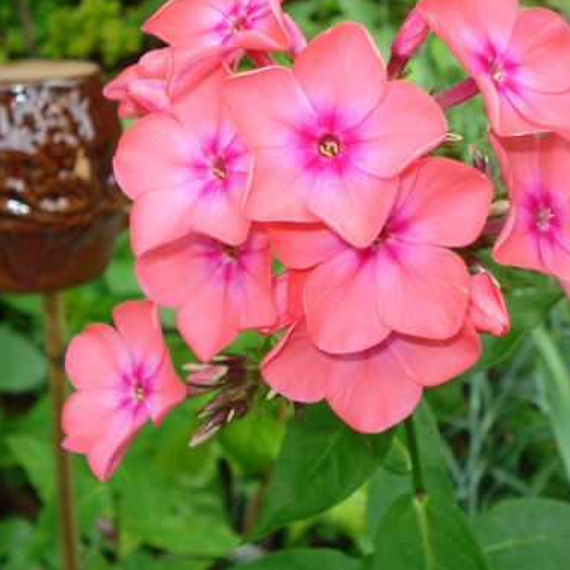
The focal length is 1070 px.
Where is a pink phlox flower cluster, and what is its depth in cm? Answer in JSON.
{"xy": [342, 189], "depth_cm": 19.9}
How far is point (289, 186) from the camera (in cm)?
19.9
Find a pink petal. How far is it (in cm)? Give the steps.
Pixel: (343, 304)
Opposite edges: (337, 256), (350, 353)
Span in pixels = sqrt((350 - 337)**2 + (353 - 256)**2) = 98 px
Real span ~ 1.8 cm
Depth = focal length * real span / span in pixels = 1070 * 1.8 / 98 = 19.7 cm
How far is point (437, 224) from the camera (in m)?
0.202
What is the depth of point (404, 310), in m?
0.198
